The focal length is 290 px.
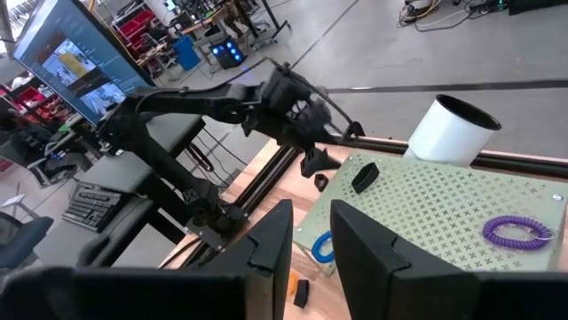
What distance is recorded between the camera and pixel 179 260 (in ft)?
2.637

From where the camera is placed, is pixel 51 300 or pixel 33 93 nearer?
pixel 51 300

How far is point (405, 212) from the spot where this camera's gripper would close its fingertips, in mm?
364

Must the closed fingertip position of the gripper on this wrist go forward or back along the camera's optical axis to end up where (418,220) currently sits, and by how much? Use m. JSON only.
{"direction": "forward", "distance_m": 0.299}

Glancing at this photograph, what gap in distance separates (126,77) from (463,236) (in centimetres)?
97.4

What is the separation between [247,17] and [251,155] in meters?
3.550

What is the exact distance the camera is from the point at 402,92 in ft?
7.730

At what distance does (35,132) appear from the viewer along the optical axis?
355.2 cm

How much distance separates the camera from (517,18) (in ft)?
7.504

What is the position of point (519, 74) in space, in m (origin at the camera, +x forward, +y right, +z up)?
(1.870, 1.542, 0.571)

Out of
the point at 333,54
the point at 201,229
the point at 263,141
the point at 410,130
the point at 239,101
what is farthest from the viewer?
the point at 333,54

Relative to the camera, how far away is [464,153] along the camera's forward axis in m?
0.457

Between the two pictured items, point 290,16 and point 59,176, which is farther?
point 290,16

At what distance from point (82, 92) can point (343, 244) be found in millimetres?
1359

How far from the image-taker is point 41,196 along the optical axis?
383.3 cm

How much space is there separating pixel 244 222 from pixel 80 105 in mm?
981

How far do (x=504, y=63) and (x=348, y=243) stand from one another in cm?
255.9

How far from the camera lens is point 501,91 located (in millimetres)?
1846

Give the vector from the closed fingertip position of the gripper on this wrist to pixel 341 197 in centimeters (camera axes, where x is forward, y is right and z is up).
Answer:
(39.8, 9.1, -4.5)

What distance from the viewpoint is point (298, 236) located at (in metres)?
0.494

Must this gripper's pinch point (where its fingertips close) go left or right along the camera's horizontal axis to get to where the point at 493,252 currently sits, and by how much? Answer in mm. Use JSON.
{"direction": "right", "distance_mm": 234}

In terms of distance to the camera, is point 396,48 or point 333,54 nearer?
point 396,48

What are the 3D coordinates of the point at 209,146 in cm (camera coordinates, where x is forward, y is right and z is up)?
(340.9, -86.9, 18.3)

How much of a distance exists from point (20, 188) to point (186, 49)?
3.728 metres

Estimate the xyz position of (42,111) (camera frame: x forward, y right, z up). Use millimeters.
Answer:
(3980, -3356, 697)

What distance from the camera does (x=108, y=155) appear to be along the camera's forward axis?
4.608ft

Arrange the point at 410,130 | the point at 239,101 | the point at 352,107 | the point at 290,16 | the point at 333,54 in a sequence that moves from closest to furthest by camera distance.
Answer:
the point at 239,101 < the point at 410,130 < the point at 352,107 < the point at 333,54 < the point at 290,16
